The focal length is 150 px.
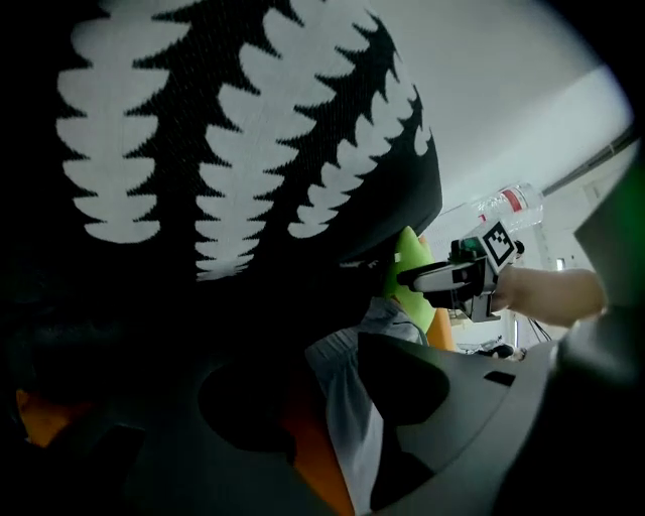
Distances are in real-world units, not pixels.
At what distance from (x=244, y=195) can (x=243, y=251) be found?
5.2 centimetres

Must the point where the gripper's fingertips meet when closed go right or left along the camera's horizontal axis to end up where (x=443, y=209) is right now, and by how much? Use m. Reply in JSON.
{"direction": "right", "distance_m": 0.616}

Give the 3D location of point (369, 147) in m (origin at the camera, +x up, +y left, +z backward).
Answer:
(0.078, -0.032, -0.088)

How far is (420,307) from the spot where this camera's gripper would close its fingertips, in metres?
0.30

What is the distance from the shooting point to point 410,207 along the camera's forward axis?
0.780 ft

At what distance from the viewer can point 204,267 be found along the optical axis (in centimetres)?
10.3

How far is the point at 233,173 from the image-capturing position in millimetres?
62

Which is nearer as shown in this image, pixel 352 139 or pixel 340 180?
pixel 352 139

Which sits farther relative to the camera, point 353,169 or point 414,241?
point 414,241

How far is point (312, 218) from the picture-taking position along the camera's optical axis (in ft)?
0.41

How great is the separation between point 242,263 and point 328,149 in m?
0.11

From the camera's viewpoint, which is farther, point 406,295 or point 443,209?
point 443,209

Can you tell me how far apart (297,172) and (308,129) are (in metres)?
0.03

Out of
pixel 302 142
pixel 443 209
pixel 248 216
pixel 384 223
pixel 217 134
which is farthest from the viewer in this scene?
pixel 443 209

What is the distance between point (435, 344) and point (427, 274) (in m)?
0.52

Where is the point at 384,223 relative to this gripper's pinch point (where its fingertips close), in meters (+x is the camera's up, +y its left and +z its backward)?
(0.113, -0.091, -0.121)

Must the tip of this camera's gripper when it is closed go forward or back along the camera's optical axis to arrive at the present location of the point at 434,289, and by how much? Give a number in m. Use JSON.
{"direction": "forward", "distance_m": 0.078}

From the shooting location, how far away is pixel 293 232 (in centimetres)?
12.9

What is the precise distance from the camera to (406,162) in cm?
12.3

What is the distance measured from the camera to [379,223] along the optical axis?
220 mm

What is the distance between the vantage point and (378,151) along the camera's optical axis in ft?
0.31

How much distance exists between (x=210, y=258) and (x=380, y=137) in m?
0.15

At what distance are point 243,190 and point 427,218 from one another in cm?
47.0

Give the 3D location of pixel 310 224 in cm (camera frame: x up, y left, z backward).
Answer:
(3.2, 1.1, -13.2)

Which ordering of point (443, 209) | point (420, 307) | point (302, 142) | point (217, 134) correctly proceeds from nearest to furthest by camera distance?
point (217, 134), point (302, 142), point (420, 307), point (443, 209)

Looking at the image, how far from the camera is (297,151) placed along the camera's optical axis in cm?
7.0

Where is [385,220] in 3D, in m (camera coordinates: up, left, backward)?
(0.063, -0.097, -0.222)
